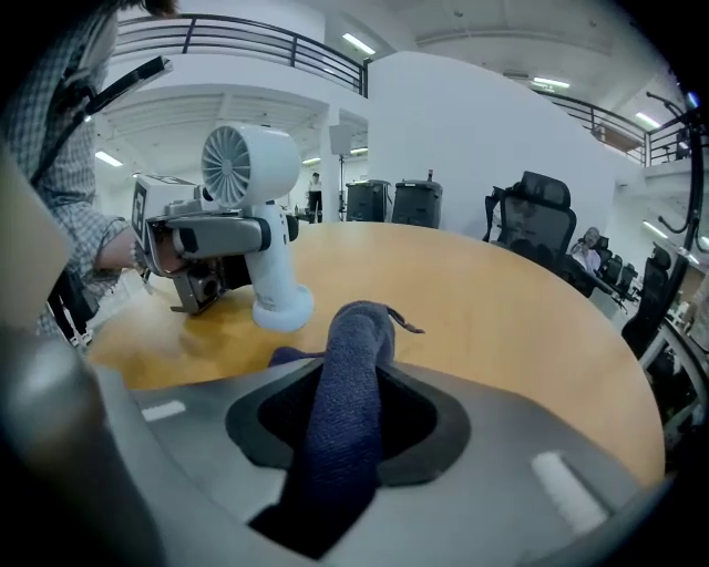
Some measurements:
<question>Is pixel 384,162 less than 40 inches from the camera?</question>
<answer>No</answer>
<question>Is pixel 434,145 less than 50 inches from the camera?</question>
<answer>No</answer>
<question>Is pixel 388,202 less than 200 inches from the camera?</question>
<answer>Yes</answer>
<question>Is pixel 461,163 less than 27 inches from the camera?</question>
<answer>No</answer>
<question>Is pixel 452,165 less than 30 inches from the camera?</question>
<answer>No</answer>
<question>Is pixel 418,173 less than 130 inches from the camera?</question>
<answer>Yes</answer>
